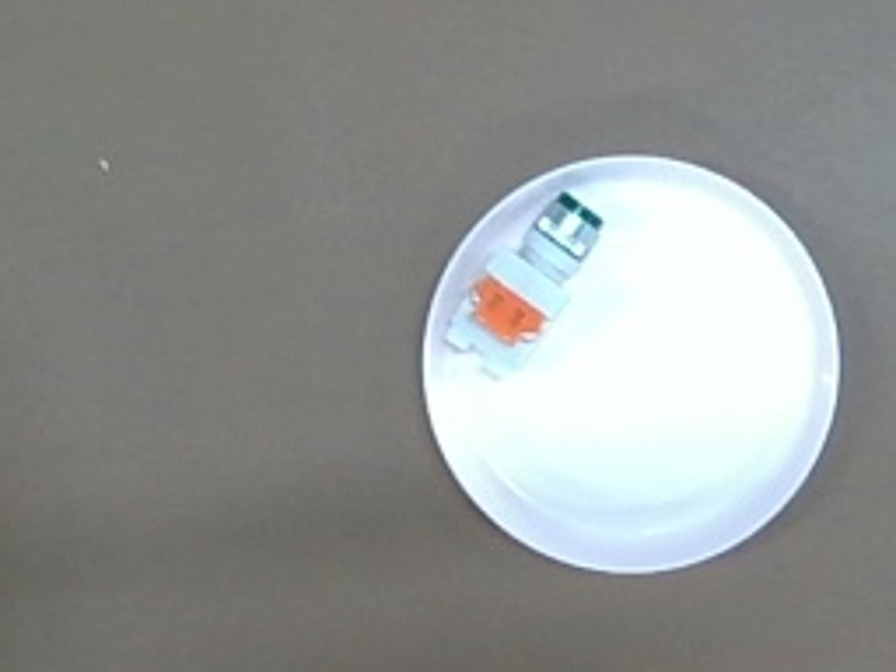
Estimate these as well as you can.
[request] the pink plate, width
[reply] 18.6cm.
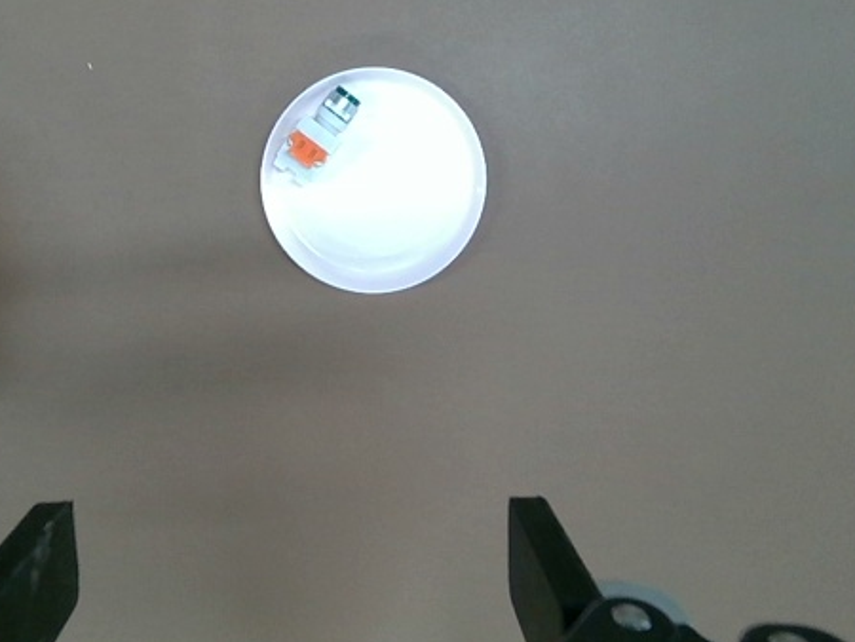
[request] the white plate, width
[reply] 18.5cm.
